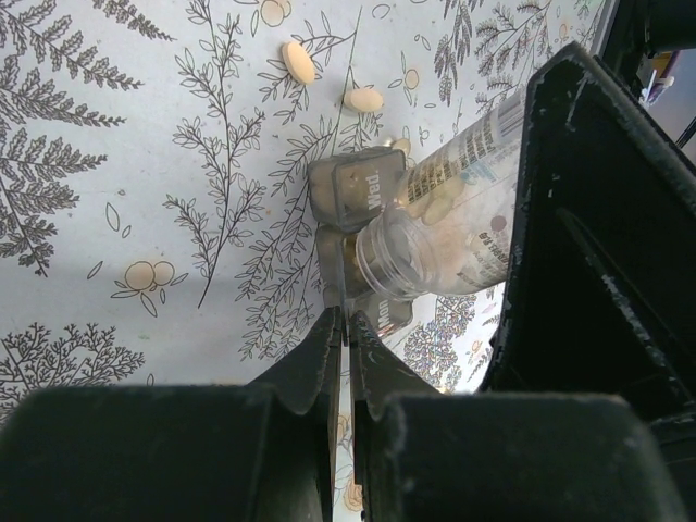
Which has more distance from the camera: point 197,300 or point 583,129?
point 197,300
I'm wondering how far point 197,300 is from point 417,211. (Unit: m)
about 0.09 m
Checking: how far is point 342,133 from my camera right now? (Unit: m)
about 0.19 m
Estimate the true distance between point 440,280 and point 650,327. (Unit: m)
about 0.06 m
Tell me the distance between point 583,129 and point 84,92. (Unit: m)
about 0.14 m
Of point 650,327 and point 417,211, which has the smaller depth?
point 650,327
